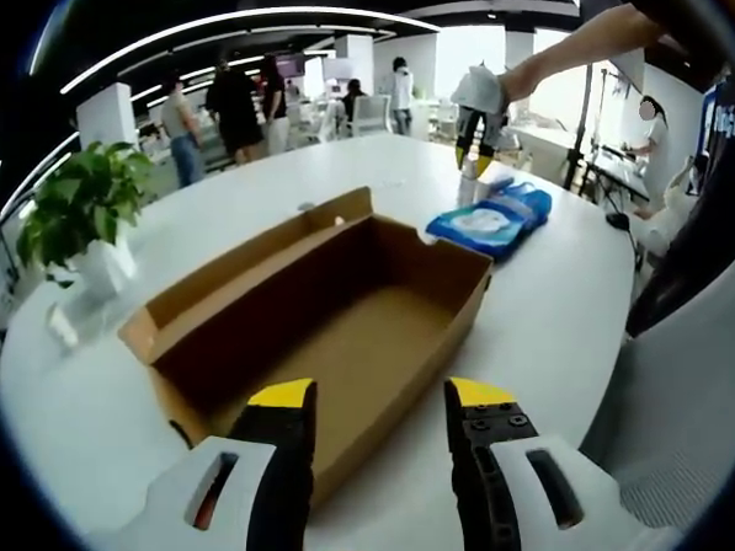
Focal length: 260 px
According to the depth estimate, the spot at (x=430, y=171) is 0.680 meters from the camera.
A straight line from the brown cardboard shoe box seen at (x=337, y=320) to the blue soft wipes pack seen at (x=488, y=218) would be 0.291 meters long.
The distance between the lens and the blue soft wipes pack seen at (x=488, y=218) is 0.391 meters.
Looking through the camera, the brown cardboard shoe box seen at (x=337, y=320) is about 0.295 meters away.
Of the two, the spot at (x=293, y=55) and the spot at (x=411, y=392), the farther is the spot at (x=293, y=55).
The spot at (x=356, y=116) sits 2.616 meters from the camera.
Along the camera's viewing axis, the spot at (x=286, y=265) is 0.239 meters out.
